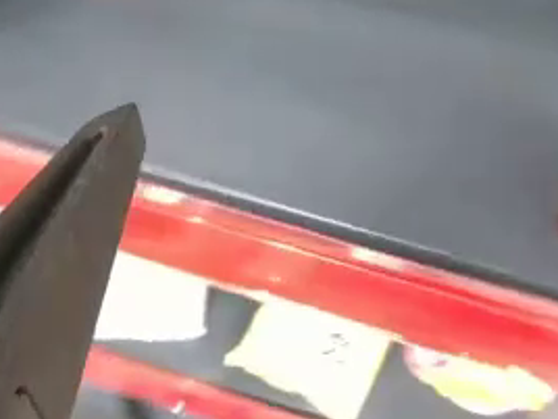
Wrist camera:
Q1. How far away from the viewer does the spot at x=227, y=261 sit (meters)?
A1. About 0.318 meters.

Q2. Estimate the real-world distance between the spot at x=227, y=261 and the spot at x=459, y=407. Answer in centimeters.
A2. About 42.0 centimeters.

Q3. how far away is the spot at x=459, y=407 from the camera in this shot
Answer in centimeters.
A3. About 65.2 centimeters.

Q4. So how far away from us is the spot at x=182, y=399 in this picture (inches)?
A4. About 28.2 inches.

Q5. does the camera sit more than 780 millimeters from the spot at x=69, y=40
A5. No.

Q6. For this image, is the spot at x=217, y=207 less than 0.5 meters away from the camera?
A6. Yes.

